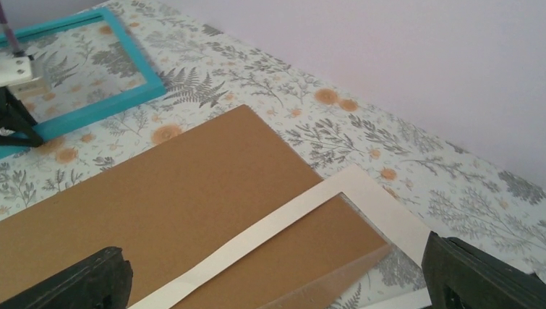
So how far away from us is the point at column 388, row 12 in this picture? about 41 centimeters
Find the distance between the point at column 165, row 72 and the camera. about 56 centimeters
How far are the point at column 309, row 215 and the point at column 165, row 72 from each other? about 38 centimeters
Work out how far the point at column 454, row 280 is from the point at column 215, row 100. about 47 centimeters
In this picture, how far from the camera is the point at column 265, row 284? about 33 centimeters
